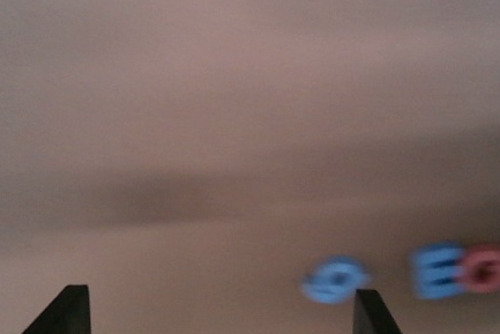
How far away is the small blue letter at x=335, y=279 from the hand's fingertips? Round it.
5 inches
